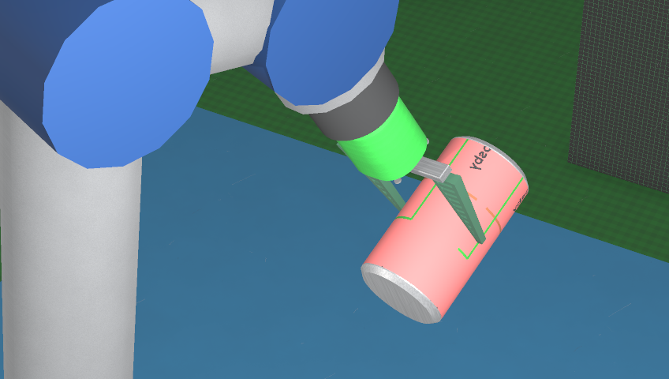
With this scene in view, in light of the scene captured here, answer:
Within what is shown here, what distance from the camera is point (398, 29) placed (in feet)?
10.657

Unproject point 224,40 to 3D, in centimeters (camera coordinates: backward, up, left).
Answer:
(-82.0, 7.9, 5.8)

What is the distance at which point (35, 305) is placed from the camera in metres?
0.830

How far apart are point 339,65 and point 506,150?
6.785ft

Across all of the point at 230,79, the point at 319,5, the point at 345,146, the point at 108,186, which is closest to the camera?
the point at 108,186

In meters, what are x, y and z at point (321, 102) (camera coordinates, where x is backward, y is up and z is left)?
(-0.907, 0.051, 0.008)

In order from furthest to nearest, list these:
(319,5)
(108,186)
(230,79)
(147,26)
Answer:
1. (230,79)
2. (319,5)
3. (108,186)
4. (147,26)

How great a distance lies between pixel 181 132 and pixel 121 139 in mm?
1000

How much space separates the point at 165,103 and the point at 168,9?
54 mm

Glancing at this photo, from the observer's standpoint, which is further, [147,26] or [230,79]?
[230,79]

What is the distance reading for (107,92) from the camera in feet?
2.414

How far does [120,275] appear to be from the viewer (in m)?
0.834

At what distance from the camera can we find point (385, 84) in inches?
37.77

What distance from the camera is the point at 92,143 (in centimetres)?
74.7

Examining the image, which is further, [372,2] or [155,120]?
[372,2]

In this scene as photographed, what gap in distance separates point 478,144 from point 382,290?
0.121m

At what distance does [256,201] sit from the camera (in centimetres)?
166.2

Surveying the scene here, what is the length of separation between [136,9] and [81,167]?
9.9 centimetres

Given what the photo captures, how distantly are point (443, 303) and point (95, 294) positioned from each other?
0.301 m

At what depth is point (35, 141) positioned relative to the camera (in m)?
0.769

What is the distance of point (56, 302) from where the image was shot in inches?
32.53

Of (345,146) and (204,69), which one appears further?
(345,146)

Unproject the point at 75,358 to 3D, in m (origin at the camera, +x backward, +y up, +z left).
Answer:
(-0.850, -0.093, 0.143)
